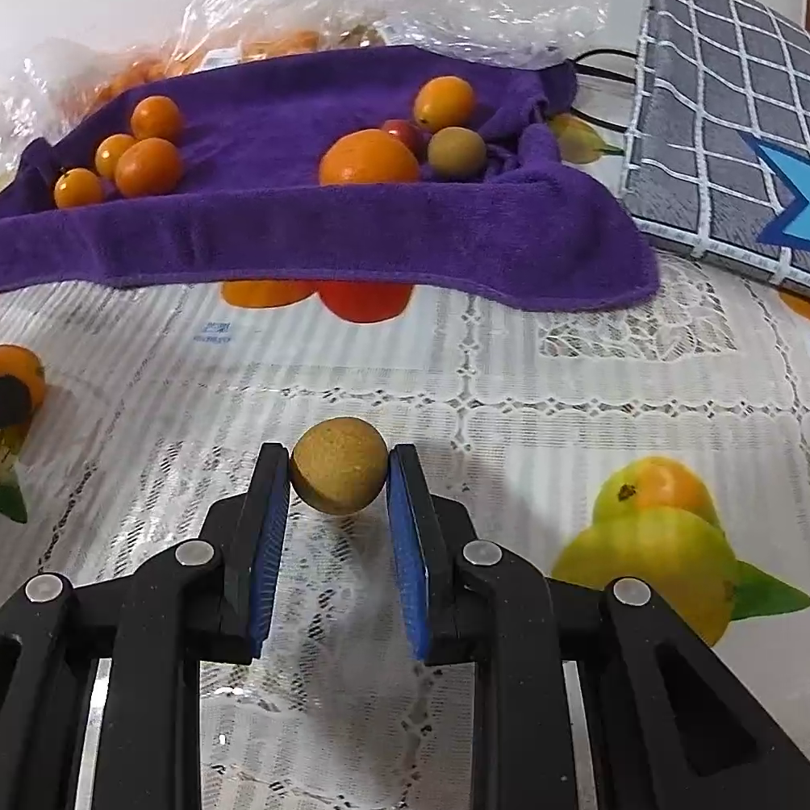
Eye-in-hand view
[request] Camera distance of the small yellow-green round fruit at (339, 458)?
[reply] Around 11 centimetres.
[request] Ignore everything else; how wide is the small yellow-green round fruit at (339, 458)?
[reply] Looks like 2 centimetres.
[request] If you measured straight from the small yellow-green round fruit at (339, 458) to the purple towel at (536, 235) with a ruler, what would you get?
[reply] Close to 10 centimetres.
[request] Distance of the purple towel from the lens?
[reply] Roughly 16 centimetres from the viewpoint.
